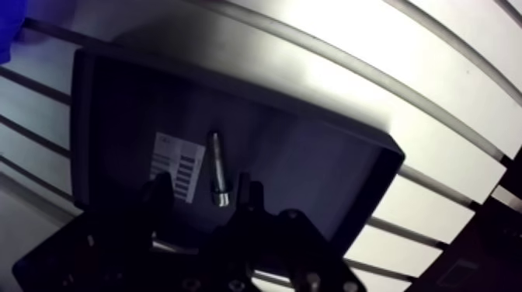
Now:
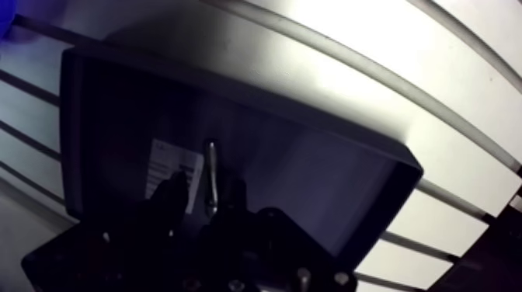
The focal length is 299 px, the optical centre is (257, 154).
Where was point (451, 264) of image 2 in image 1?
[441, 251]
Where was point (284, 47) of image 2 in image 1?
[275, 47]
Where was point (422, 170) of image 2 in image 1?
[403, 155]
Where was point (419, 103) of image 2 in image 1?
[400, 96]
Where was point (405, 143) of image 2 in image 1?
[388, 132]
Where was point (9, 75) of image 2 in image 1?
[18, 75]
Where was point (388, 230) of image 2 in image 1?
[375, 216]
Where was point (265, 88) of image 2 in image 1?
[258, 84]
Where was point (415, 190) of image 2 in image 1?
[398, 176]
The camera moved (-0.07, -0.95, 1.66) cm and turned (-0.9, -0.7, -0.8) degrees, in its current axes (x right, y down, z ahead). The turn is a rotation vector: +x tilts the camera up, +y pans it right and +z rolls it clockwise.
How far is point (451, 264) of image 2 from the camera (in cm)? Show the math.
Same point in image 1: (441, 251)
Lens distortion: too large to triangulate
Estimated depth ≈ 21.8 cm
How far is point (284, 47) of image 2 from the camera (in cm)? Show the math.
Same point in image 1: (275, 47)
Lens distortion: too large to triangulate
Estimated depth ≈ 15.3 cm
